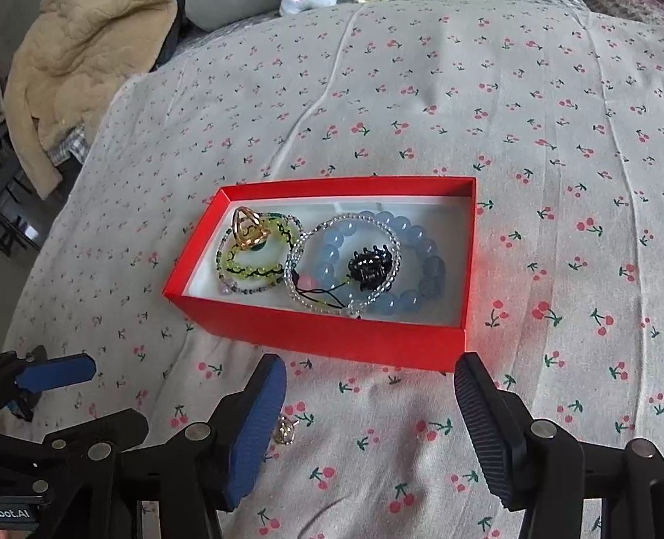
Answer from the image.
1. Between the surface at x=354, y=53 and the surface at x=284, y=276, how far is it (cm)?
31.3 cm
2. which is nearer, the surface at x=391, y=532 or the surface at x=392, y=127
the surface at x=391, y=532
3. Nearer to camera: the surface at x=284, y=276, or the surface at x=299, y=71?
the surface at x=284, y=276
4. What's the distance to the surface at x=302, y=3 from the camera position (cm)?
52.0 cm
5. Quick check: how far is the surface at x=103, y=302 from the surface at x=391, y=532 (cm)?
32.3 cm
6. depth of the surface at x=354, y=53
Answer in cm.
36.9 cm
7. distance from camera to the surface at x=103, y=302 (cm)?
30.7 cm
8. How much distance lies between the surface at x=299, y=71 and the surface at x=302, y=3, point to point (cm)?
27.0 cm
